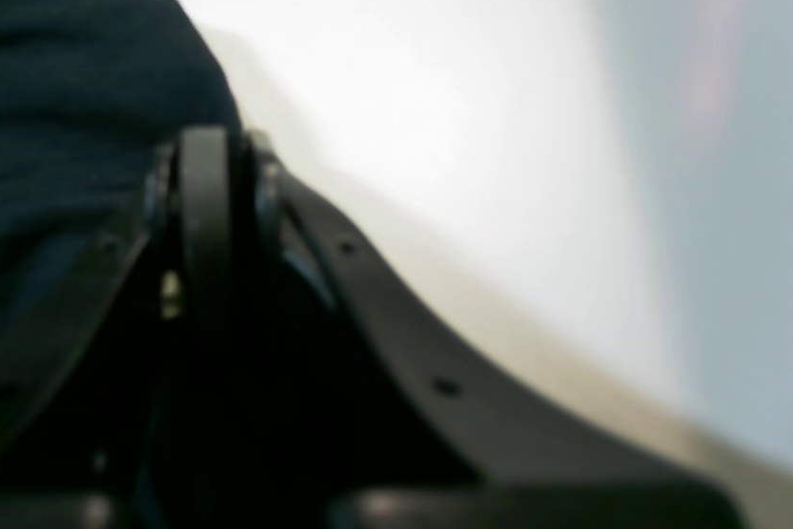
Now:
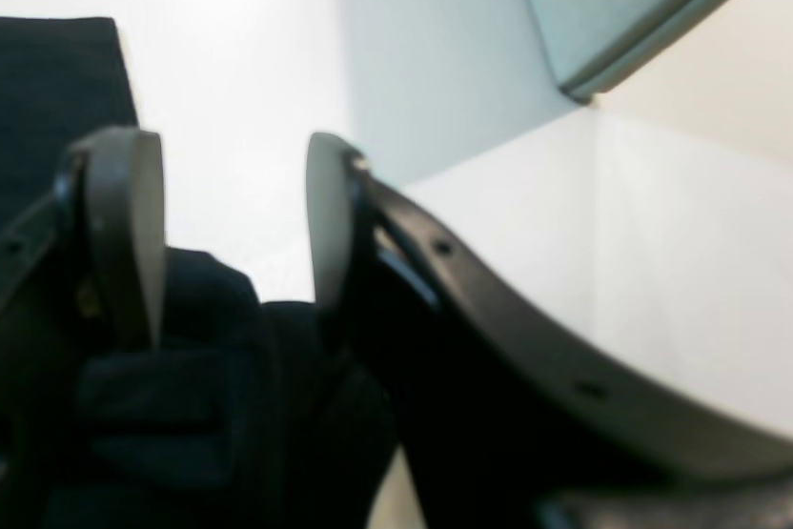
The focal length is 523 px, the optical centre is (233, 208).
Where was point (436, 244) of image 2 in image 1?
on the gripper
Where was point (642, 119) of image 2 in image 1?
out of view
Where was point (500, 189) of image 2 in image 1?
out of view
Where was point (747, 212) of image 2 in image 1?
out of view
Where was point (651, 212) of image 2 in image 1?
out of view
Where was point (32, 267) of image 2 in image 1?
on the gripper
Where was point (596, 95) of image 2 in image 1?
out of view
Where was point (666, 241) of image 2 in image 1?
out of view
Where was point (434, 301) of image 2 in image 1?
on the gripper
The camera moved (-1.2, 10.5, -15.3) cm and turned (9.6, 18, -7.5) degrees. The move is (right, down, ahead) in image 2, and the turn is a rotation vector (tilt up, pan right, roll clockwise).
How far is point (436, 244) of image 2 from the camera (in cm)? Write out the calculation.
Match in image 1: it moves with the camera, so can't triangulate
Estimated depth ≈ 7.9 cm
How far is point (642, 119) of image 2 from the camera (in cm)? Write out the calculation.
Match in image 1: out of view, so can't triangulate
Estimated depth ≈ 30.4 cm
